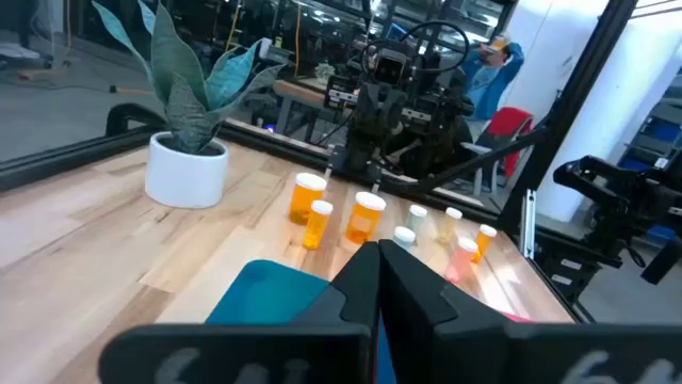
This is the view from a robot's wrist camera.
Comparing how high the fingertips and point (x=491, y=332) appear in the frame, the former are higher.
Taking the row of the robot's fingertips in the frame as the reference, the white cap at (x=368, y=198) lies above it.
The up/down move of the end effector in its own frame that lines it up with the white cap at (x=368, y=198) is 4.8 inches down.
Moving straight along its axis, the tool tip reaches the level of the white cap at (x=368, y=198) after 14.8 inches.
